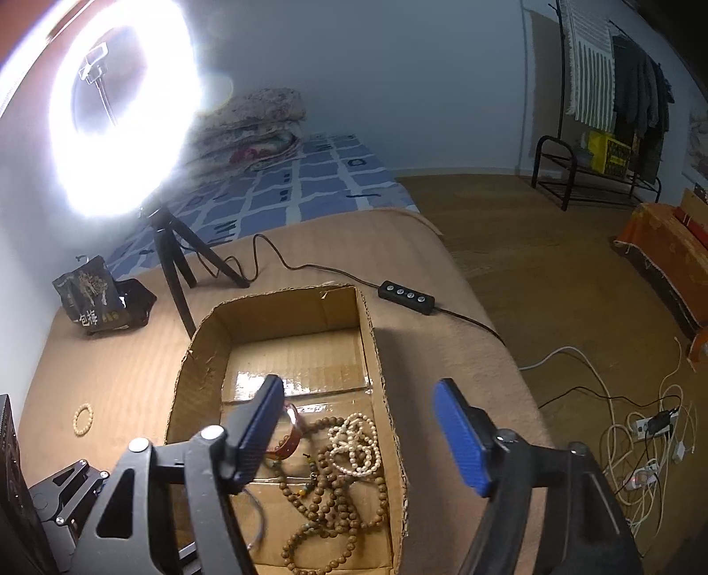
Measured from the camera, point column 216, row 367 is ten inches away.
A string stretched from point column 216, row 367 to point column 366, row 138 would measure fifty-nine inches.
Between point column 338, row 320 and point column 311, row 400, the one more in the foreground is point column 311, row 400.
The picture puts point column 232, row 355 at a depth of eleven inches.
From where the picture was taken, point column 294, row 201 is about twenty-five inches away.
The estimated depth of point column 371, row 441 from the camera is eight inches.
